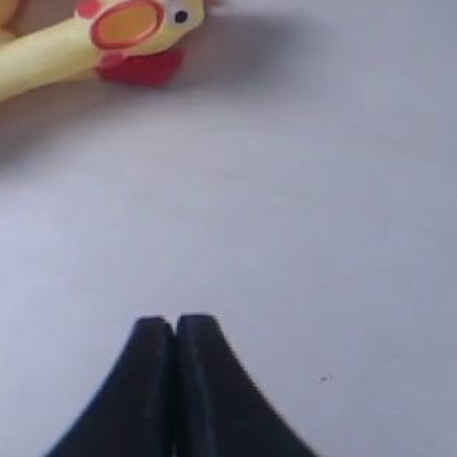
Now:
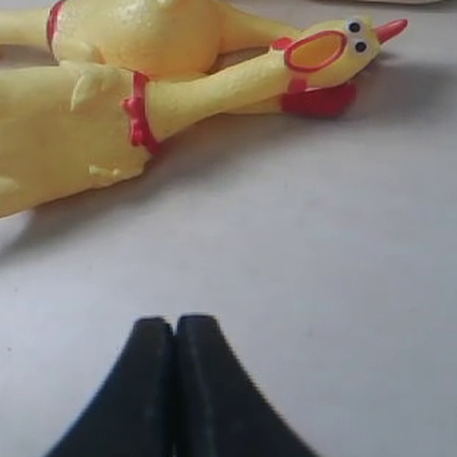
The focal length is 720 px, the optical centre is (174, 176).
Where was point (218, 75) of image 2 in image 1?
[16, 46]
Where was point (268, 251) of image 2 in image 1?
[93, 259]
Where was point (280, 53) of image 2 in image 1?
[87, 23]
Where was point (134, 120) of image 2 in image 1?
out of view
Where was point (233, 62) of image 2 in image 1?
[40, 3]
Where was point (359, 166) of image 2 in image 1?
[189, 149]
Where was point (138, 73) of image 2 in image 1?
out of view
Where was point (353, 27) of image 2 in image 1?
out of view
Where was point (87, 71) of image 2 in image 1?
out of view
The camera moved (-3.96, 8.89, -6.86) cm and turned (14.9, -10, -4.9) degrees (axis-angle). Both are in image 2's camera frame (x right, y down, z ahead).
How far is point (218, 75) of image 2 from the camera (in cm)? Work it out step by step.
Match in image 1: (16, 46)
Lens distortion: small
Corrected for the turn = (16, 46) rotated by (-14.9, 10, 4.9) degrees = (149, 228)
Shift in y = 228 - 75 = 153 px
Pixels from centre = 228 - 176 = 52 px
Depth = (focal length * move down - pixels from centre * move ahead) / shift = (720 * 8.89 - 52 * (-6.86)) / 153 = (6400.8 - (-356.72)) / 153 = 6757.52 / 153 = 44.2 cm
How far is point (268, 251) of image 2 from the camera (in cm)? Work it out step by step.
Match in image 1: (93, 259)
Lens distortion: small
Corrected for the turn = (93, 259) rotated by (-14.9, 10, 4.9) degrees = (203, 456)
Shift in y = 456 - 251 = 205 px
Pixels from centre = 456 - 176 = 280 px
Depth = (focal length * move down - pixels from centre * move ahead) / shift = (720 * 8.89 - 280 * (-6.86)) / 205 = (6400.8 - (-1920.8)) / 205 = 8321.6 / 205 = 40.6 cm
